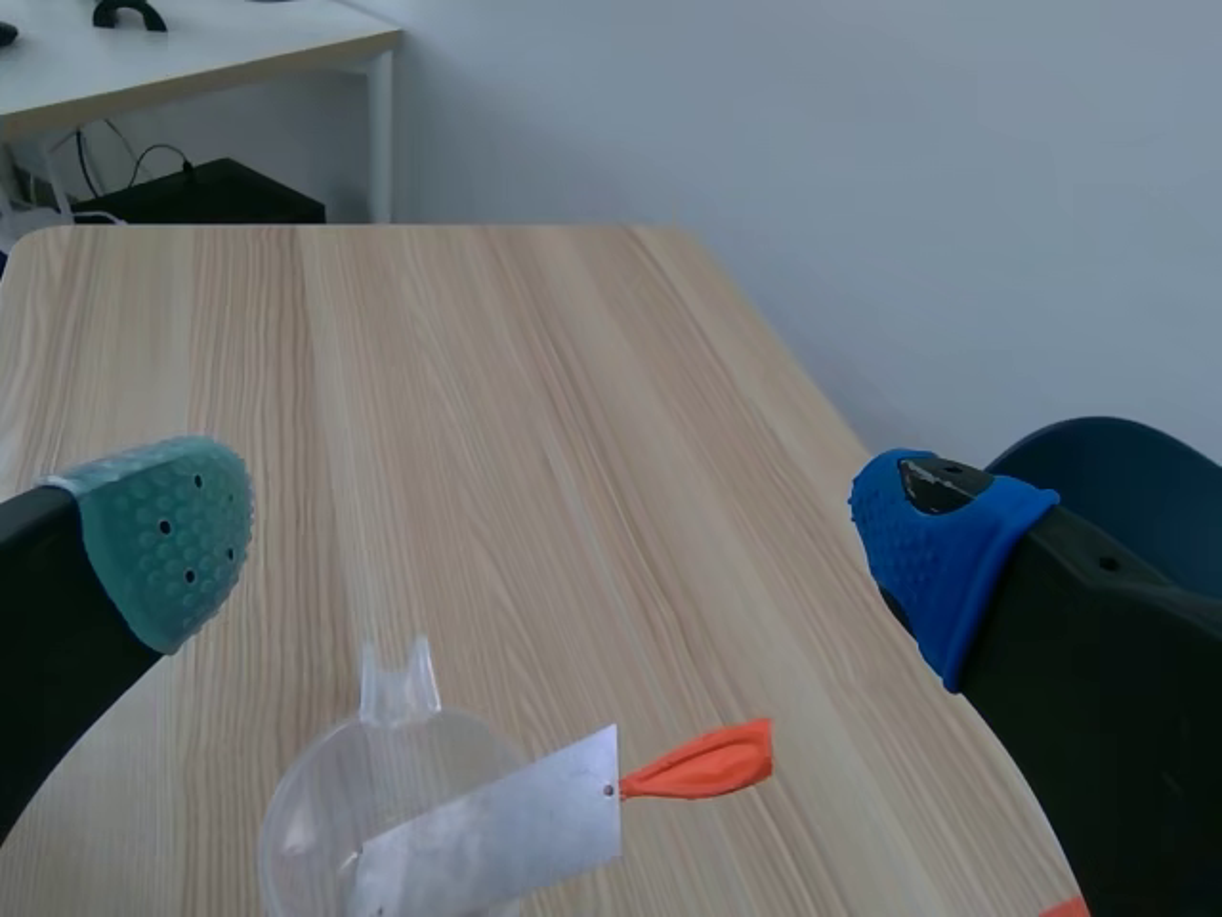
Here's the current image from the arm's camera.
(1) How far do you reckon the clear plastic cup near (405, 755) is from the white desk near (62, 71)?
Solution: 110 centimeters
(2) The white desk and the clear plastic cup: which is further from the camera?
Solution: The white desk
